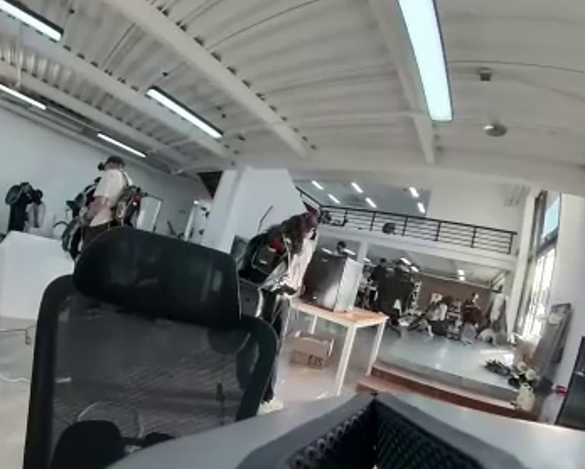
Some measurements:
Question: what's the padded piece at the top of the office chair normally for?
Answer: It's a headrest, used to support the head of whoever is sitting there.

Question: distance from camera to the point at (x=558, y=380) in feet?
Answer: approximately 4.6 ft

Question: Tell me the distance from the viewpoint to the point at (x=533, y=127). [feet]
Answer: approximately 5.6 ft

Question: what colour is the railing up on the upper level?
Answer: black

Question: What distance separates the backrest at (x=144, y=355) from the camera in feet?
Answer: approximately 1.6 ft

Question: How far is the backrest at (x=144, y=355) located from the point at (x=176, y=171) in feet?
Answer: approximately 18.6 ft

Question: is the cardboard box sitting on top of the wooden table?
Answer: No, the cardboard box is on the floor, beneath the table.

